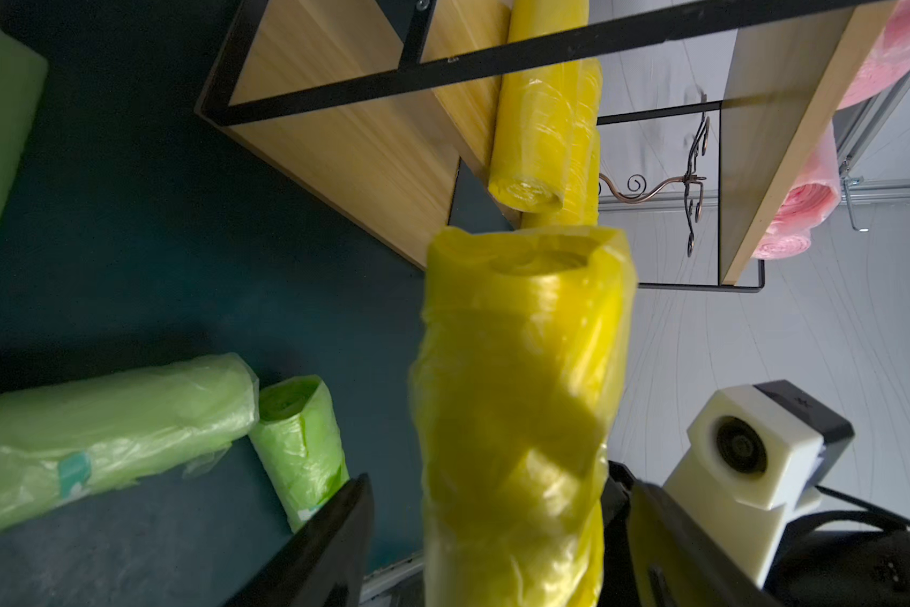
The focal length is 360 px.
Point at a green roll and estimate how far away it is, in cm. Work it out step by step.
Location: (85, 436)
Endpoints: (99, 377), (134, 481)
Apparent size = √((134 − 99)² + (481 − 377)²) = 110 px
Actual size ≈ 5.1 cm
Distance from the camera = focal length × actual size / apparent size = 360 × 5.1 / 110 = 16.7 cm
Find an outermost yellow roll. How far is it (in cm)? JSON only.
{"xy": [528, 181], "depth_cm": 21.2}
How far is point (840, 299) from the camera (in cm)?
69.5
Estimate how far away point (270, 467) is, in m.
0.262
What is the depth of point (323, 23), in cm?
29.8
